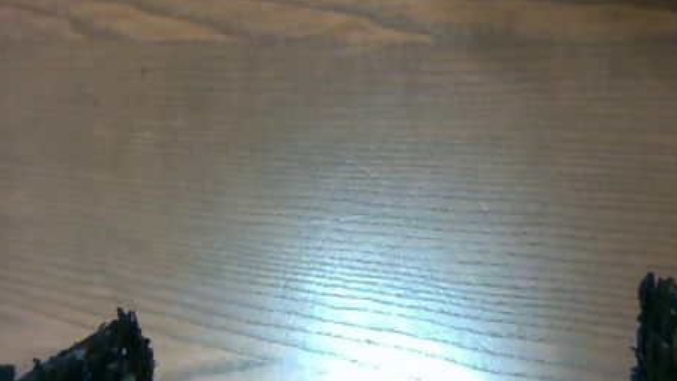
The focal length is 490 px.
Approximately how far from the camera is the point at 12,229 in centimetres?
32.6

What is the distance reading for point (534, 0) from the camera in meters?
0.217

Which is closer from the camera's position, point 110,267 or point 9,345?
point 110,267

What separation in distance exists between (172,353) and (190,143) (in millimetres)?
128

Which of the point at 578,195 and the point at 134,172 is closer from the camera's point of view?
the point at 578,195

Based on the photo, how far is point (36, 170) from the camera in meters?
0.313

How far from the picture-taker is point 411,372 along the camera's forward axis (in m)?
0.264

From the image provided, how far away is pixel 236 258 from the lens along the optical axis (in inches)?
11.15

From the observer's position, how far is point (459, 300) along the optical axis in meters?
0.250

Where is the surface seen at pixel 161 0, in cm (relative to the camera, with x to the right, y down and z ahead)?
(-9.7, -10.4, 27.2)

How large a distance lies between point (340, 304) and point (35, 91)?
223mm

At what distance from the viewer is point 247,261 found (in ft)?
0.924

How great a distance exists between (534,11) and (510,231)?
0.347 ft

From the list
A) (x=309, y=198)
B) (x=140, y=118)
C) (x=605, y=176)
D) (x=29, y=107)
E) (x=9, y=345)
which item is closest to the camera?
(x=605, y=176)

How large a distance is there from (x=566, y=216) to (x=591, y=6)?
0.098 meters

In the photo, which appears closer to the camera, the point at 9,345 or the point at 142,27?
the point at 142,27

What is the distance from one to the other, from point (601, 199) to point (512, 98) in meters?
0.064

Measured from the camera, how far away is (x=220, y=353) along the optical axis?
296 millimetres

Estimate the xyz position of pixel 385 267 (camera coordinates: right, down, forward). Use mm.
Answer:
(26, 40, 259)

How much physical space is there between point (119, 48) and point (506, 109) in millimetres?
216

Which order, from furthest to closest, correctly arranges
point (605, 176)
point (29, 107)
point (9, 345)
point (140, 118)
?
point (9, 345), point (29, 107), point (140, 118), point (605, 176)

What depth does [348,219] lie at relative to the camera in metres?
0.261

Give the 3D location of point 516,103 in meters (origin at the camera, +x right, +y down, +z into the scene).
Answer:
(0.086, -0.042, 0.227)
